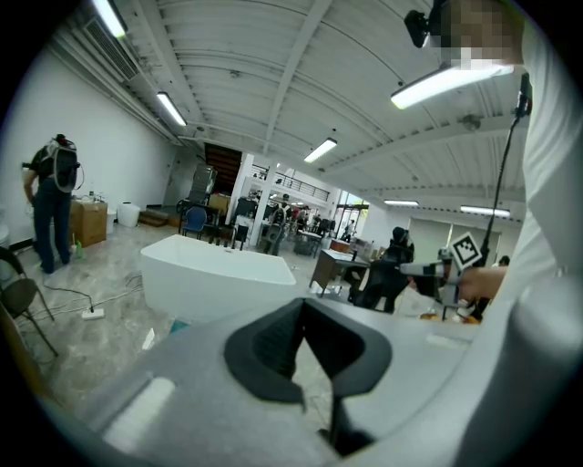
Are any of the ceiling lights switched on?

Yes, several of the ceiling lights are glowing.

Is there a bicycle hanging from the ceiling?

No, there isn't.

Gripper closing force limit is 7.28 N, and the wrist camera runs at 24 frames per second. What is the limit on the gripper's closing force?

The gripper's closing force is limited to 7.28 N.

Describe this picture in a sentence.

A fisheye view shows black gripper jaws above a grey surface in a large workshop-like room, with a white tub, chairs, boxes and several people around.

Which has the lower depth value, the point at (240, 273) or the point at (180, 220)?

The point at (240, 273)

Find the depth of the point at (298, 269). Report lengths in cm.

328 cm

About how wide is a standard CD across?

A standard CD is about 12 centimetres across.

